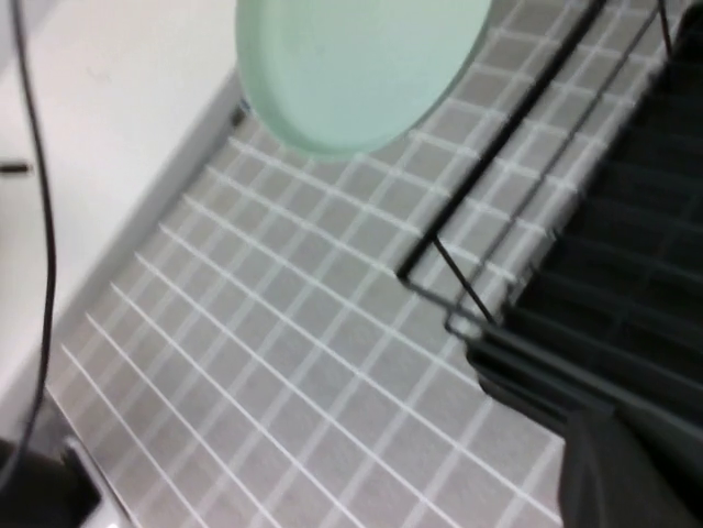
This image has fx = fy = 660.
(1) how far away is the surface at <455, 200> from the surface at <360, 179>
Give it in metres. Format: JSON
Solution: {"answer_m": 0.219}
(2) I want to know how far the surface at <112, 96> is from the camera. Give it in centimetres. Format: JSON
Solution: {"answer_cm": 80.2}
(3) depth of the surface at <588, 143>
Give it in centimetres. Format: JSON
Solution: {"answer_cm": 46.4}
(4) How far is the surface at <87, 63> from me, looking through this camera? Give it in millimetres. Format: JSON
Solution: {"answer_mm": 867}
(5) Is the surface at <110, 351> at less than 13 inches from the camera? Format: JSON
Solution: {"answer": false}
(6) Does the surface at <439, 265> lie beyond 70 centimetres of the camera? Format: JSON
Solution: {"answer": false}
